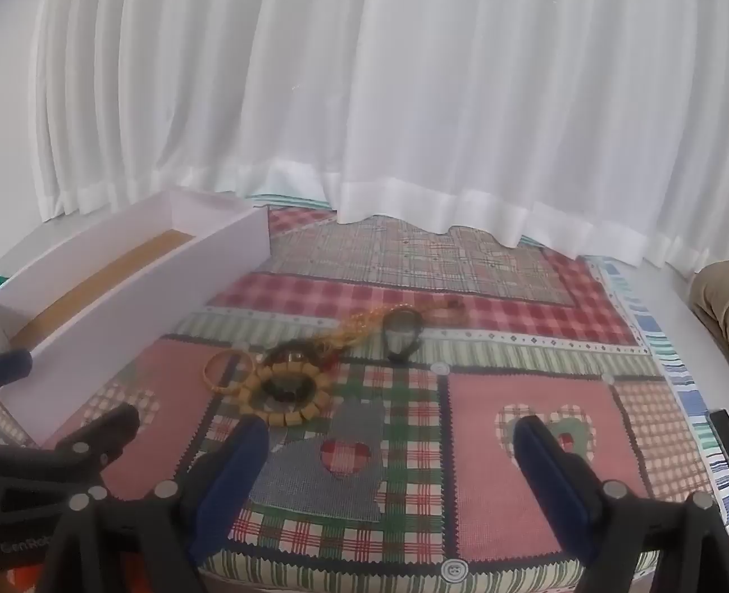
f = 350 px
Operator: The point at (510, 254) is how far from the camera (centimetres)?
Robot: The camera is 63.9 centimetres from the point at (510, 254).
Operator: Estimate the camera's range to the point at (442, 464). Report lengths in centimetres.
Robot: It's 28.8 centimetres away.
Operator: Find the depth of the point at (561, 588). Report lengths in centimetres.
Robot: It's 17.9 centimetres away.
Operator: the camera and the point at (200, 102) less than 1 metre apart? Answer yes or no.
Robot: yes
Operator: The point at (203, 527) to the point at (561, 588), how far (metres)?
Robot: Looks like 0.309 metres.
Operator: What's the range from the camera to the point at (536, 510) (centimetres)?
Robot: It's roughly 24.0 centimetres from the lens.
